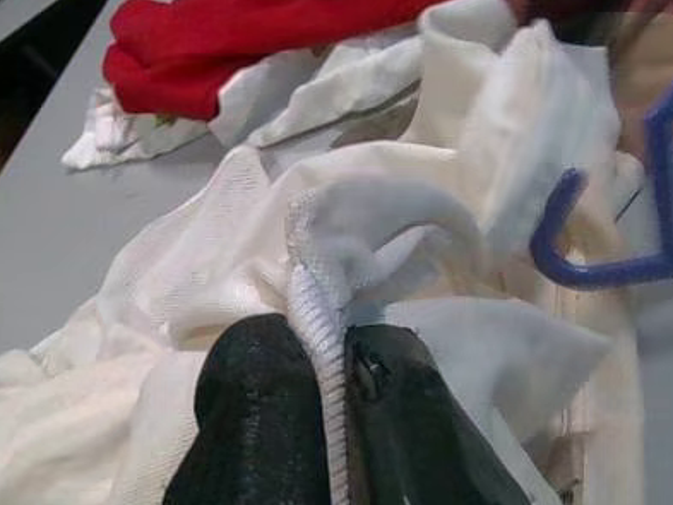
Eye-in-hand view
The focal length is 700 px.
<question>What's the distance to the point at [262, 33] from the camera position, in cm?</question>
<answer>42.0 centimeters</answer>
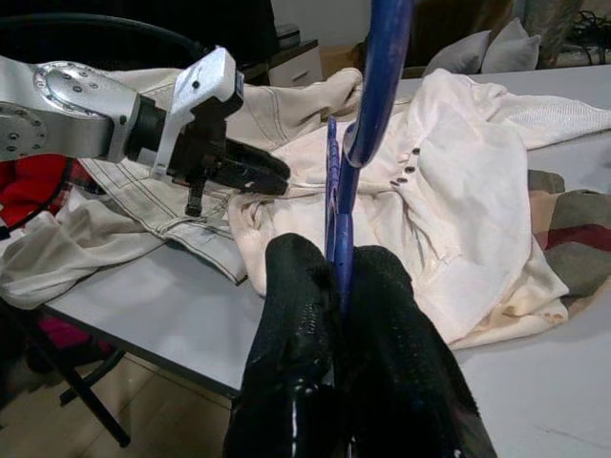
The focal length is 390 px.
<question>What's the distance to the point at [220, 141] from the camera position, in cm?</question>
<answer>28.8 centimeters</answer>
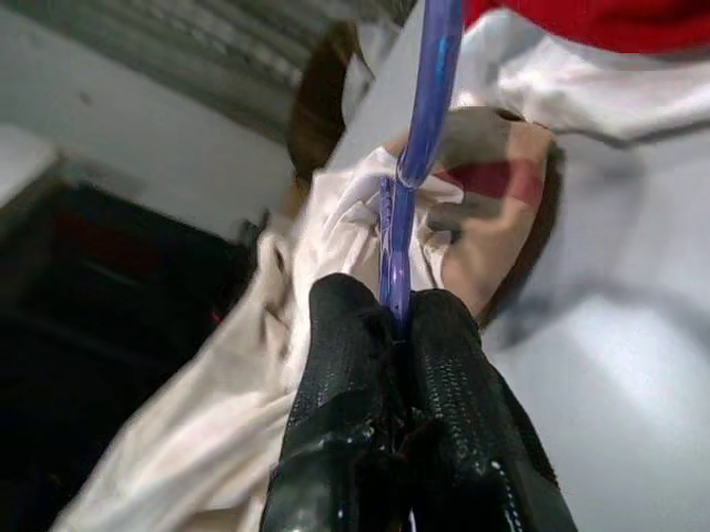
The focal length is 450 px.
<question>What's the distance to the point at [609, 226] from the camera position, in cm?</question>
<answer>16.9 centimeters</answer>
